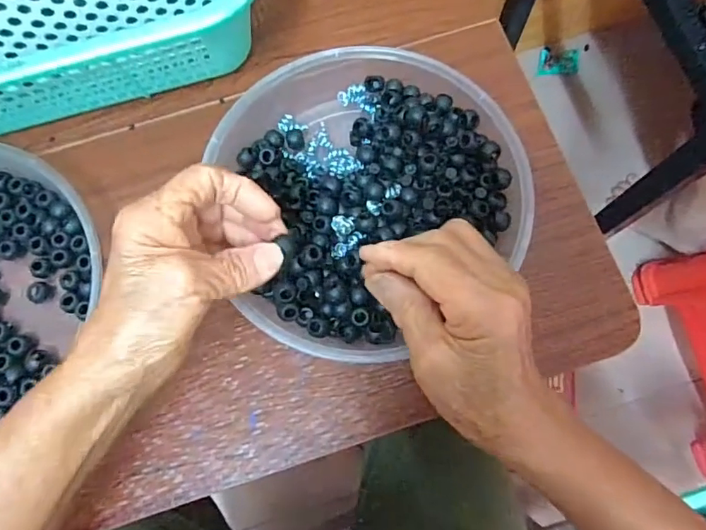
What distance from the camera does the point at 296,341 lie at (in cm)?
32.7

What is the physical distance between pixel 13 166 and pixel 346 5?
304mm

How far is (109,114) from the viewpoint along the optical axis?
0.42 metres

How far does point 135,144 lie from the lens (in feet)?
1.36

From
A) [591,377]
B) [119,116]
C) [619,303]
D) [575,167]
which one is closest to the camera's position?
[619,303]

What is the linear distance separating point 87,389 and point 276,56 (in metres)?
0.31

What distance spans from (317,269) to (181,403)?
0.13 metres

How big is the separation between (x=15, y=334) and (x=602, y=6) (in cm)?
118.2

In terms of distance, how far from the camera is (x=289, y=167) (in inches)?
14.85

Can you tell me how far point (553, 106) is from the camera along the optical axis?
1.05 metres

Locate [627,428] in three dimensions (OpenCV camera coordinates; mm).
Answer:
(469, 280, 876)

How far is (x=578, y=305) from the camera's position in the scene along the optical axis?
368mm

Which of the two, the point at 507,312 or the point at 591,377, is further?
the point at 591,377

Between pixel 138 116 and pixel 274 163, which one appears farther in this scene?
pixel 138 116

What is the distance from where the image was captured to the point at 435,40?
41.8 centimetres

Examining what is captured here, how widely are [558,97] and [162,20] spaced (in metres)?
0.90

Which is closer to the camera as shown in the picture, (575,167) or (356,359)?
(356,359)

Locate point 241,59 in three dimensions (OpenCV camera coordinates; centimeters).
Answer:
(-9.2, -16.9, 41.1)

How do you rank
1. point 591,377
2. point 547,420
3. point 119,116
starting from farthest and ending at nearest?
point 591,377, point 119,116, point 547,420

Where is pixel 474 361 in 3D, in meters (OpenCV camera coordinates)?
(0.055, 0.044, 0.231)

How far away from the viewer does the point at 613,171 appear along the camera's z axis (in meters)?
1.01

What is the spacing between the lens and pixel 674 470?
0.86 meters

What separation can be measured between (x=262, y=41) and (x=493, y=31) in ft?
0.65
